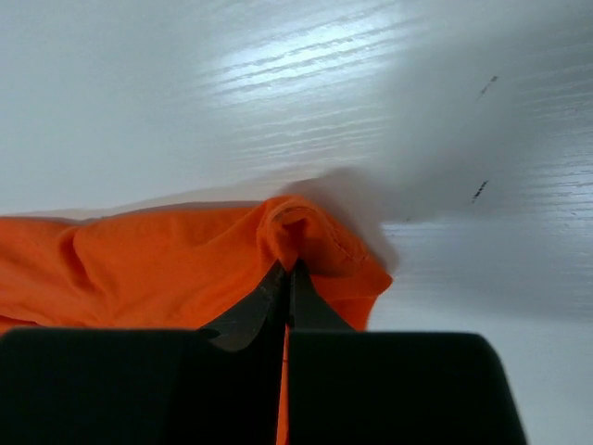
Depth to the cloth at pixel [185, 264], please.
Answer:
Seen from the camera, the cloth at pixel [185, 264] lies at a depth of 18.9 centimetres.
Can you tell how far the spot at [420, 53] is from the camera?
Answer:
The spot at [420, 53] sits 11.3 centimetres from the camera.
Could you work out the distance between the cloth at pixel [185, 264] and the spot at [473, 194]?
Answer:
Between the cloth at pixel [185, 264] and the spot at [473, 194], the distance is 14.0 centimetres.
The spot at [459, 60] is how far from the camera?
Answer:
The camera is separated from the spot at [459, 60] by 11.1 centimetres.
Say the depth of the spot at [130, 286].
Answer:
The distance between the camera and the spot at [130, 286] comes out to 21.5 centimetres.
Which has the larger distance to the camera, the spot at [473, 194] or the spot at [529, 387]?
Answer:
Between the spot at [473, 194] and the spot at [529, 387], the object deeper in the scene is the spot at [529, 387].
